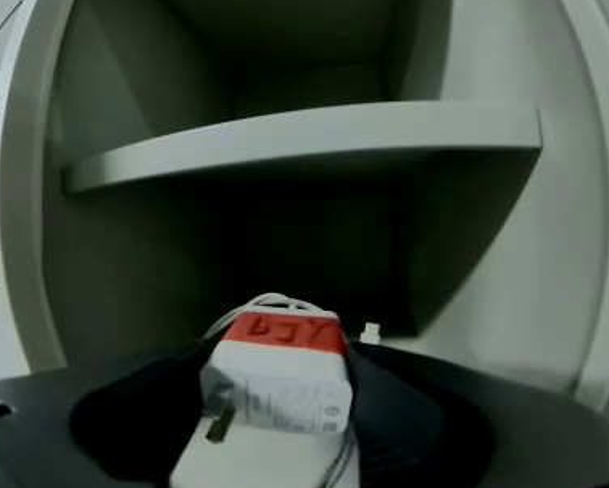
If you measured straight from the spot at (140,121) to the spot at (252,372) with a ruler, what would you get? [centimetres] 22.2 cm
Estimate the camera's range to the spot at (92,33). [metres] 0.098 m
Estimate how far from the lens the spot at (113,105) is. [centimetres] 13.7 cm
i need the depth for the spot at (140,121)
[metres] 0.173 m
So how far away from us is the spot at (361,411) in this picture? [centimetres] 8.1 cm
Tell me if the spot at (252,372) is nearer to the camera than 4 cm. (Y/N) N
